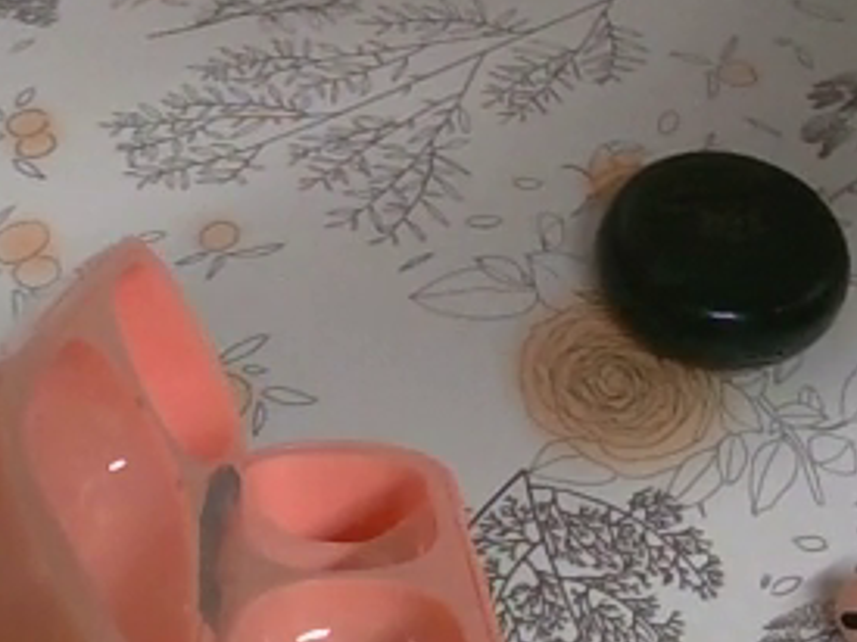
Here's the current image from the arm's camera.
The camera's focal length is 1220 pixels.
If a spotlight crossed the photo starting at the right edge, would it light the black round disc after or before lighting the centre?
Before
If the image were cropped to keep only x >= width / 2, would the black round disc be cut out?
No
